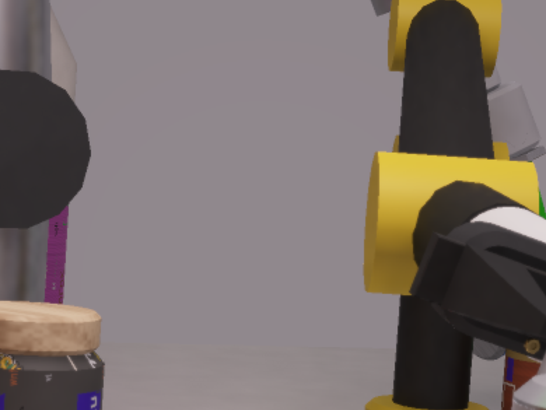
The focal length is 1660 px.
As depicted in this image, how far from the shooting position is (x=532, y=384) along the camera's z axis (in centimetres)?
38.6

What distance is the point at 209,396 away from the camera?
119.6 cm

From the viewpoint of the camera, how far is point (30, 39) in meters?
1.039

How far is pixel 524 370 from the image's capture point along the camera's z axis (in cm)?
96.3

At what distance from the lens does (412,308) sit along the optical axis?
3.224 ft

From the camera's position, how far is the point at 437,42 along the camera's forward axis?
3.046 ft

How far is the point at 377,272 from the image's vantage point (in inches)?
26.49

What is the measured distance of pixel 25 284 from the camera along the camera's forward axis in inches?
41.23

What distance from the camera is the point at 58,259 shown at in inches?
46.89
